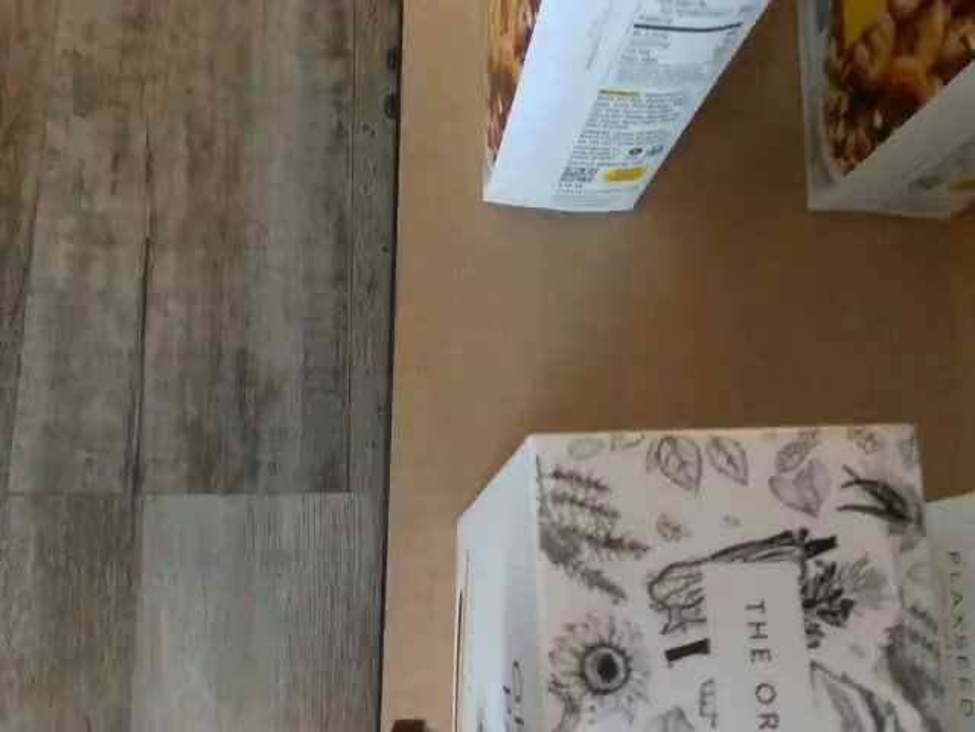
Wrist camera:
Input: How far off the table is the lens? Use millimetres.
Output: 322 millimeters
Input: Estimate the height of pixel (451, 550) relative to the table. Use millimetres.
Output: 0 millimeters
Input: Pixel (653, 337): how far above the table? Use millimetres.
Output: 0 millimeters
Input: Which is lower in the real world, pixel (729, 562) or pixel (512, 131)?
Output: Pixel (512, 131)
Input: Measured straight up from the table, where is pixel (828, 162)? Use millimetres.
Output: 17 millimeters
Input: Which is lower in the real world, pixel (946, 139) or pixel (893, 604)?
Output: Pixel (946, 139)
